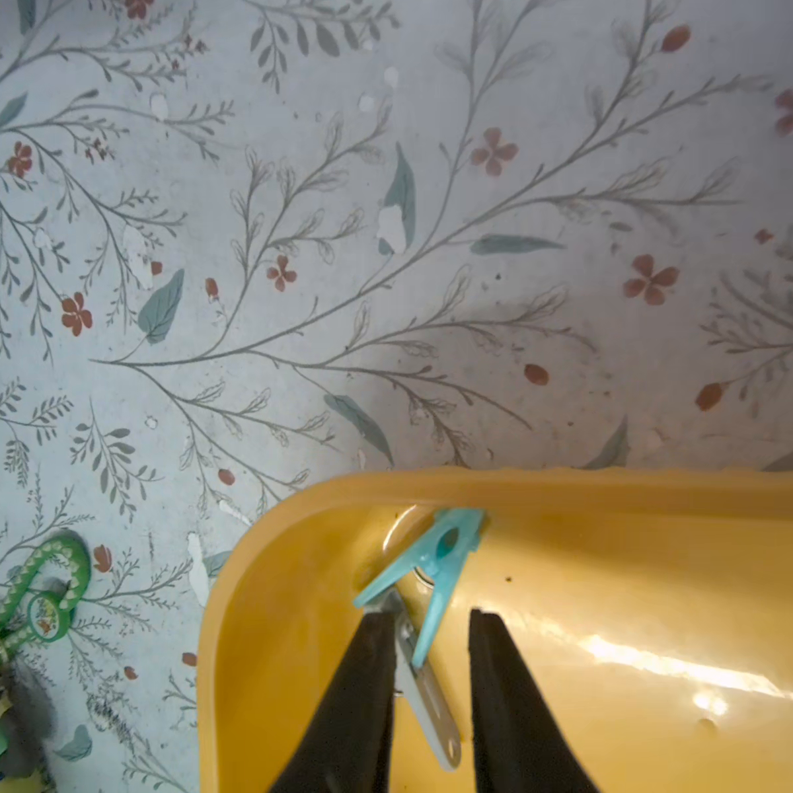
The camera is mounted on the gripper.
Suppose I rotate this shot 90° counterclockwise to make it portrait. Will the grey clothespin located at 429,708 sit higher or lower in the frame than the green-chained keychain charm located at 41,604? higher
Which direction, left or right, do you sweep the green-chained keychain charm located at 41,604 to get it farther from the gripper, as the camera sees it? left
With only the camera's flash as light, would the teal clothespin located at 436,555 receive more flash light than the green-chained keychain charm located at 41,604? yes
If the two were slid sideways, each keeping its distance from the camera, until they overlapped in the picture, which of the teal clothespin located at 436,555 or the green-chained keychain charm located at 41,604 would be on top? the teal clothespin
